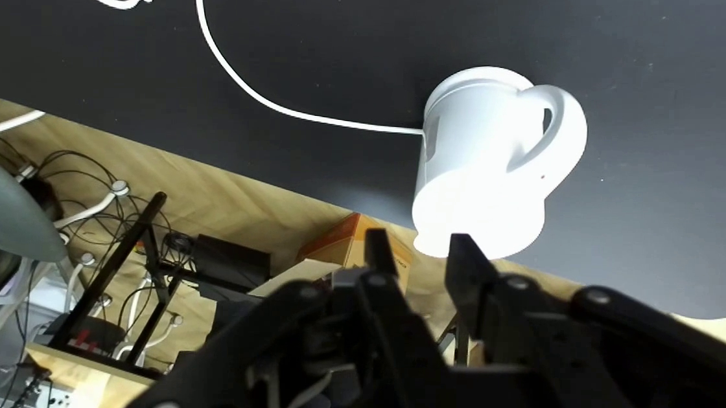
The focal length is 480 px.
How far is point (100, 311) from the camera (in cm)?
299.9
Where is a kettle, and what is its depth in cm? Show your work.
Location: (483, 162)
Edges: (419, 156), (568, 174)
Apparent span = √((568 - 419)² + (174 - 156)²) = 150 px
True span ≈ 14.5 cm
Distance from the camera = focal length · true span / apparent span = 480 · 14.5 / 150 = 46.4 cm
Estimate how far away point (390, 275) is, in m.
0.13
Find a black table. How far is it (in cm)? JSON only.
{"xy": [319, 32], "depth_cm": 55.8}
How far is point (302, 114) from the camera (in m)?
0.65
